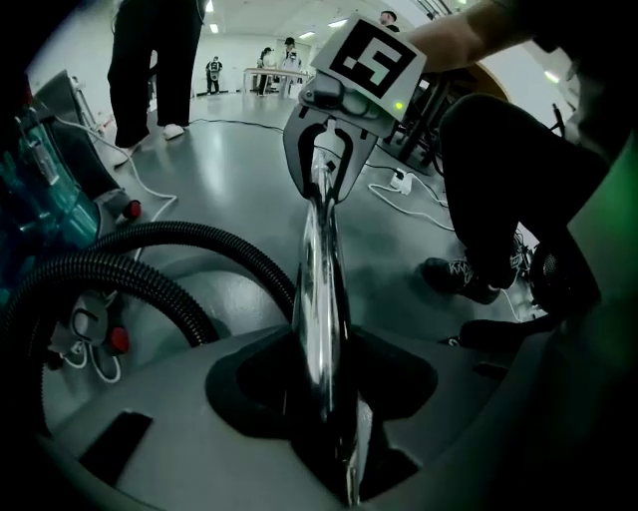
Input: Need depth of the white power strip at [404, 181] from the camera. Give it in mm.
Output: 597
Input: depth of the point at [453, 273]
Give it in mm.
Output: 313
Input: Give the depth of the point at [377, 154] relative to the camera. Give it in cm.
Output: 82.6
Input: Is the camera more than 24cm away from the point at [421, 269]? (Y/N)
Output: Y
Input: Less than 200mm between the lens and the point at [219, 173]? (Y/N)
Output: N
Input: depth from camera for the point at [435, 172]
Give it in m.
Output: 1.032
